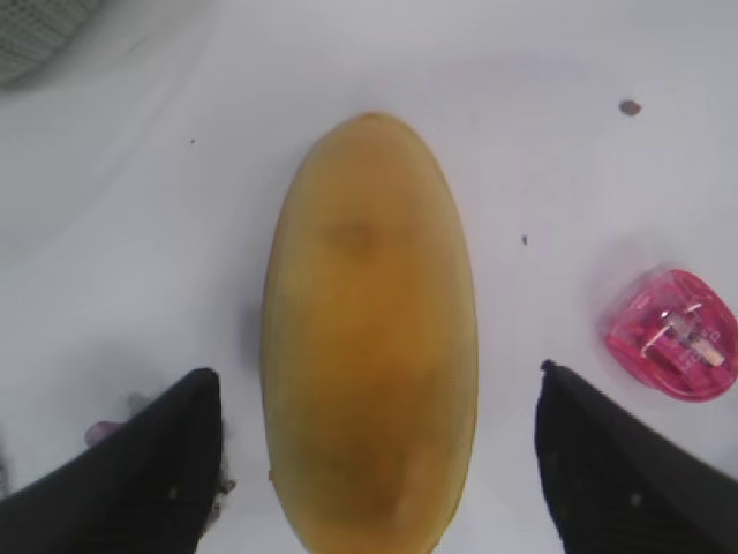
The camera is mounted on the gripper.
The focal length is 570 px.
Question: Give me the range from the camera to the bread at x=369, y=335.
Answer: Approx. 12.9 centimeters

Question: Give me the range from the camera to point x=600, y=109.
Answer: Approx. 19.8 centimeters

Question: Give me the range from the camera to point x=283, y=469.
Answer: Approx. 14.2 centimeters

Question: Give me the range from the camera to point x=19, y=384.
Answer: Approx. 18.2 centimeters

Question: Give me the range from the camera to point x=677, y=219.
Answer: Approx. 20.3 centimeters

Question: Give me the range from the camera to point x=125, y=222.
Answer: Approx. 18.3 centimeters

